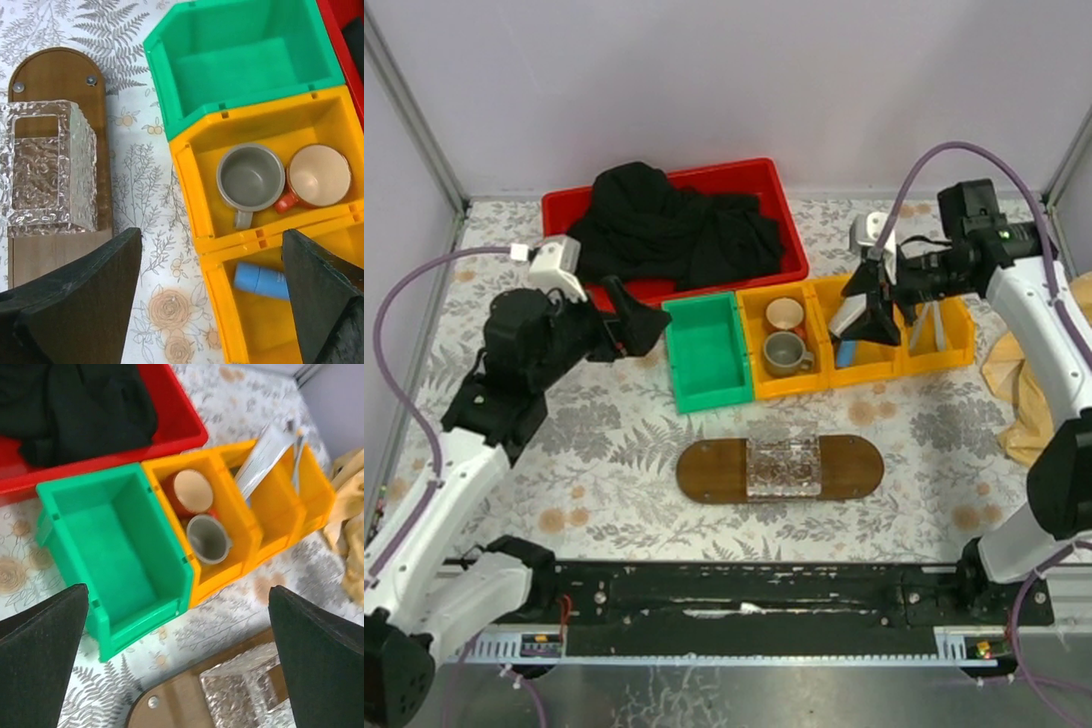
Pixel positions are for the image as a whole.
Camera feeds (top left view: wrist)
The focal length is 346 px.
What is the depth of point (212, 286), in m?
0.33
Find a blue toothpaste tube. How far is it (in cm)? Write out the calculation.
Location: (261, 280)
Edges: (260, 294), (267, 268)
Size in pixels = √((267 - 260)² + (294 - 268)²) = 27 px
Actual size ≈ 2.7 cm
Distance from the camera = focal length × actual size / size in pixels = 346 × 2.7 / 27 = 34.6 cm
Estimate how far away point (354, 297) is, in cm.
7.6
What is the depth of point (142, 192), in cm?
37.7
